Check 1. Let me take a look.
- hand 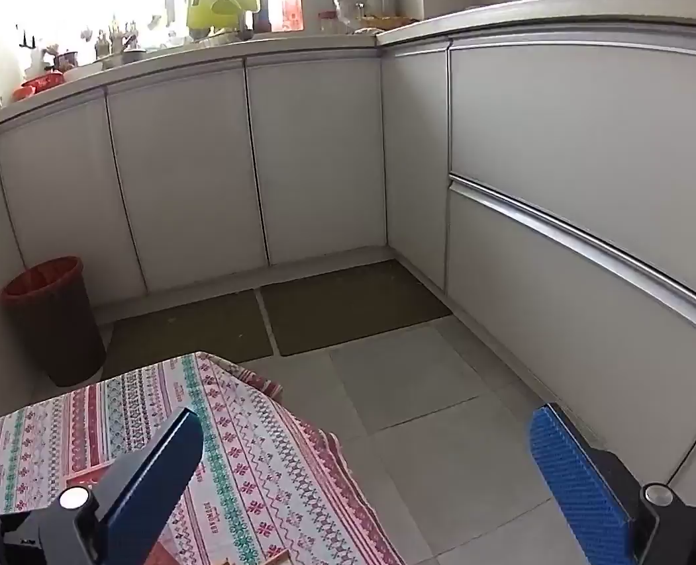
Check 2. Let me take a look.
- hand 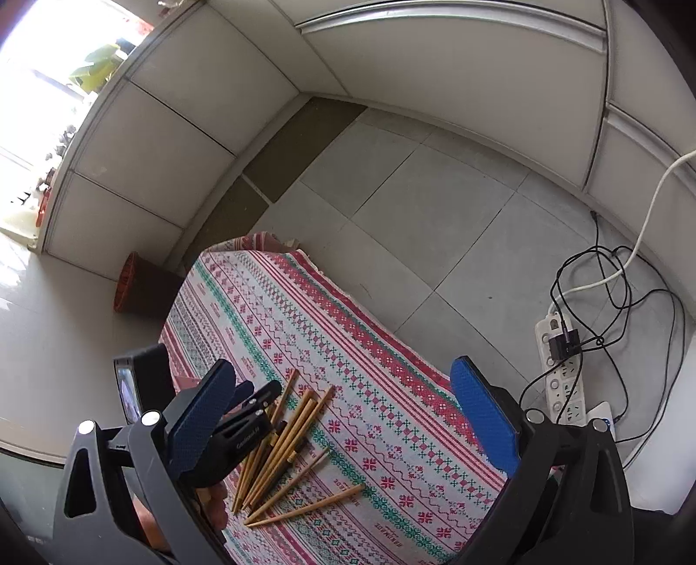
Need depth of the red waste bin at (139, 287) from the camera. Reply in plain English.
It's roughly 797 millimetres from the lens.

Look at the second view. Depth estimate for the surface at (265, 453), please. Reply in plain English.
Approximately 293 millimetres.

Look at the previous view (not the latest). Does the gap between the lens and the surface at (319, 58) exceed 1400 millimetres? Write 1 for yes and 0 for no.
0

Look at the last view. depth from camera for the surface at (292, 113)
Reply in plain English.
Approximately 1000 millimetres.

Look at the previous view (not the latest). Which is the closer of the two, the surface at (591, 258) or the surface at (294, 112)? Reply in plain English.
Looks like the surface at (591, 258).

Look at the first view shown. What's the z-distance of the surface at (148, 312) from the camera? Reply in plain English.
Maybe 1217 millimetres.

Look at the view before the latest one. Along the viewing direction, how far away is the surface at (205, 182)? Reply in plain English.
The surface at (205, 182) sits about 1096 millimetres away.

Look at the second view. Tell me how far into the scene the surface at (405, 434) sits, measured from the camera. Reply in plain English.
It's 221 millimetres away.

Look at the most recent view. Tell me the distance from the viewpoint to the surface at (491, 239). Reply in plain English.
478 millimetres, roughly.

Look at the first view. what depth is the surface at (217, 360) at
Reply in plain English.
Roughly 609 millimetres.

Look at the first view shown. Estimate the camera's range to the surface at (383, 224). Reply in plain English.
Maybe 1341 millimetres.

